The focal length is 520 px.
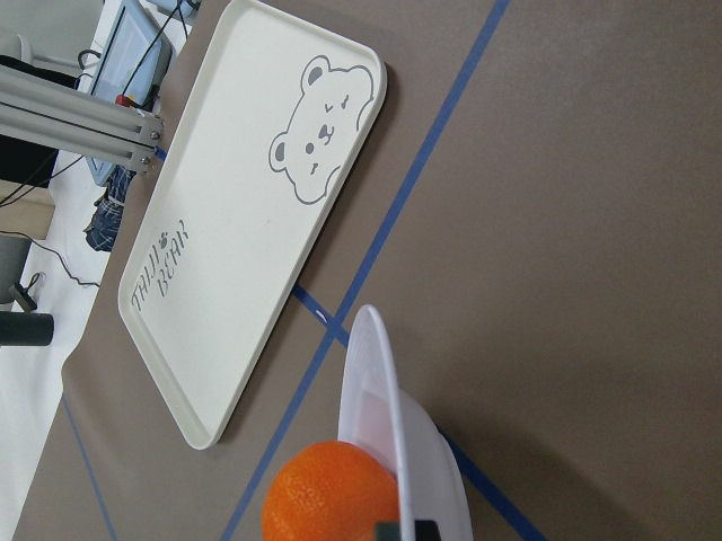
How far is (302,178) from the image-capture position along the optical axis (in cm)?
42.7

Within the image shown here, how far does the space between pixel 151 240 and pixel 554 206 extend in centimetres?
47.1

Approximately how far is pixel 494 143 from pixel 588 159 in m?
0.058

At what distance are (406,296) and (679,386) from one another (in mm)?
162

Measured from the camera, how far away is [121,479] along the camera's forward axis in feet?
1.926

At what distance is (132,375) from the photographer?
59.8cm

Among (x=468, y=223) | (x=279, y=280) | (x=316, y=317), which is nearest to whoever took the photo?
(x=468, y=223)

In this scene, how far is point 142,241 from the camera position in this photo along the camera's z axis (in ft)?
1.997

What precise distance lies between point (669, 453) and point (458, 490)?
0.344 feet

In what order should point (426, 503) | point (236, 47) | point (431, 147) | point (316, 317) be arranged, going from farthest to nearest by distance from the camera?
point (236, 47)
point (316, 317)
point (431, 147)
point (426, 503)

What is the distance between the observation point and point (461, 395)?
308 millimetres

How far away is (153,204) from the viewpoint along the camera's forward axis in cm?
59.6

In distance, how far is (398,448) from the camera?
17.2 cm

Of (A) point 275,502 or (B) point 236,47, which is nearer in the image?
(A) point 275,502

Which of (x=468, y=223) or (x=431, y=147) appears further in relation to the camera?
(x=431, y=147)

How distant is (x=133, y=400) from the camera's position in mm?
588

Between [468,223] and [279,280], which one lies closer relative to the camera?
[468,223]

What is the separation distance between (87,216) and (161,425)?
0.679m

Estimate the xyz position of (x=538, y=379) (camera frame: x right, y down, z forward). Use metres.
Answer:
(0.094, 0.059, 0.279)

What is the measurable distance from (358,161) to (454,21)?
11.4cm

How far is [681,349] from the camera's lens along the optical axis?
0.774ft

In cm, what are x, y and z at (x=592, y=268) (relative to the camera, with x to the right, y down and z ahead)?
(11.8, 0.0, 26.7)

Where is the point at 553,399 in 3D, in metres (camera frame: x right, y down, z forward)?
(0.099, 0.068, 0.272)
